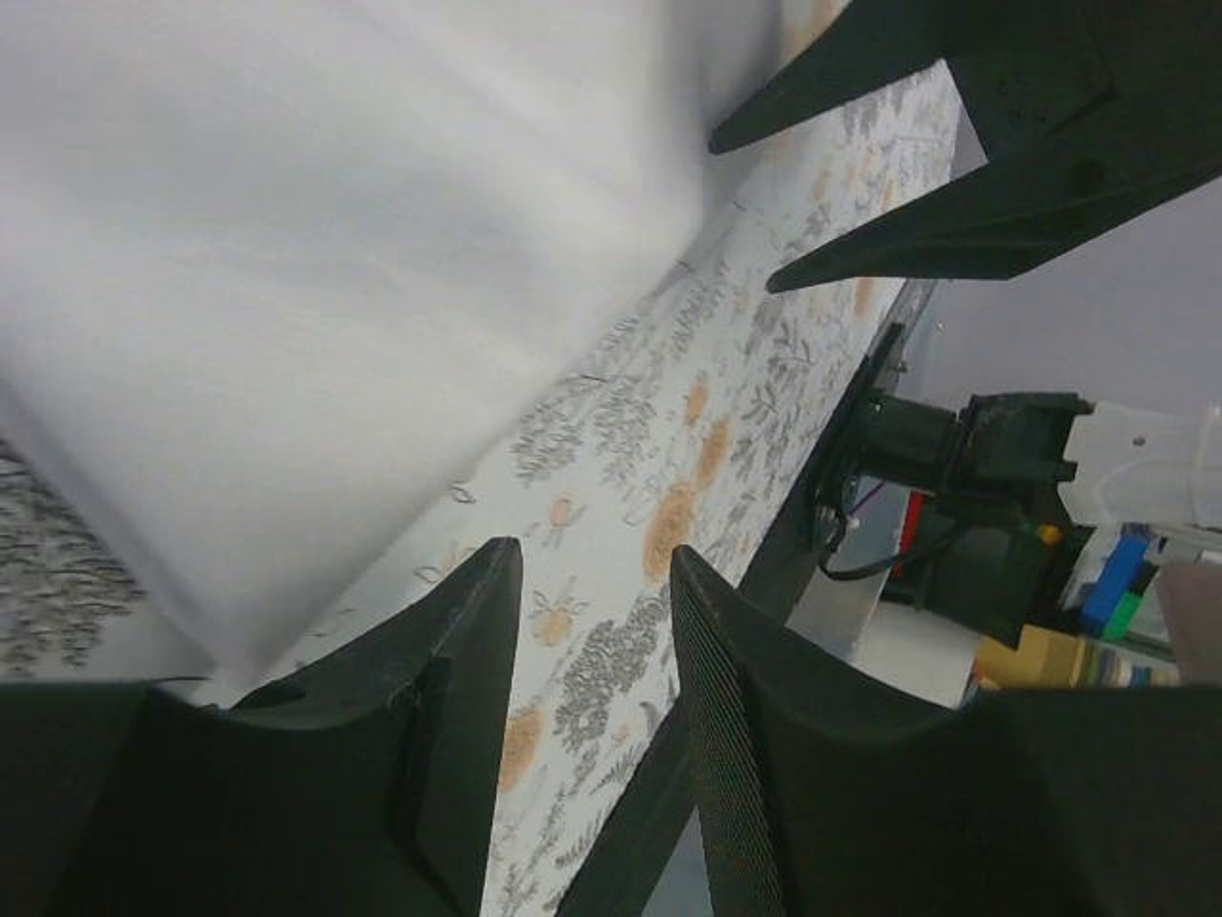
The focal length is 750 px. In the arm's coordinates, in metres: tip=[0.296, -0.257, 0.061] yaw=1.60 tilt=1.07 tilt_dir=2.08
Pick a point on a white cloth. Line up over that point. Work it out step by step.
White cloth: pixel (316, 234)
Going straight down, the gripper lands at: (424, 498)
Offset right in the picture ~ -0.019 m
Offset up in the picture ~ 0.061 m
Picture right, in the arm's axes = (cos(yaw), sin(yaw)) = (cos(1.60), sin(1.60)) = (-0.029, 1.000)
Picture up, in the arm's axes = (-sin(yaw), cos(yaw)) = (-1.000, -0.029)
Move = offset right * picture right + offset up * picture up = -0.019 * (-0.029, 1.000) + 0.061 * (-1.000, -0.029) = (-0.060, -0.021) m
Goal = tip + move = (0.296, -0.257) + (-0.060, -0.021) = (0.236, -0.278) m
Distance to move = sqrt((-0.060)**2 + (-0.021)**2) = 0.064 m
Lined up to begin with (within 0.02 m)? 0.064 >= 0.02, so no
